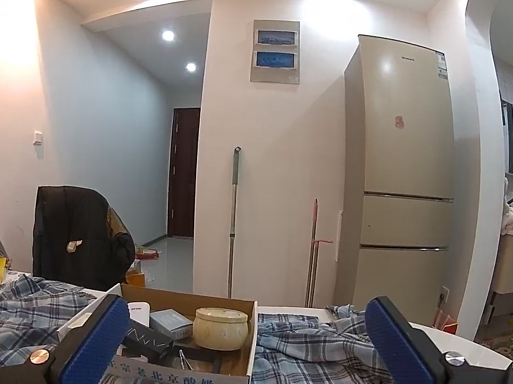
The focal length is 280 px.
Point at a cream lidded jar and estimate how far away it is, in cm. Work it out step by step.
Location: (220, 328)
Opposite edges: (192, 326), (248, 332)
Size in pixels = √((248 - 192)² + (332 - 326)²) = 56 px
True size ≈ 7.1 cm
Distance from the camera = focal length × true size / size in pixels = 280 × 7.1 / 56 = 35.5 cm
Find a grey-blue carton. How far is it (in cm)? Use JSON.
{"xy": [170, 320], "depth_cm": 37.0}
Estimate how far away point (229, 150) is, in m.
1.759
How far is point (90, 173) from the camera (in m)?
2.447
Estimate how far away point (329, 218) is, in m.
1.707
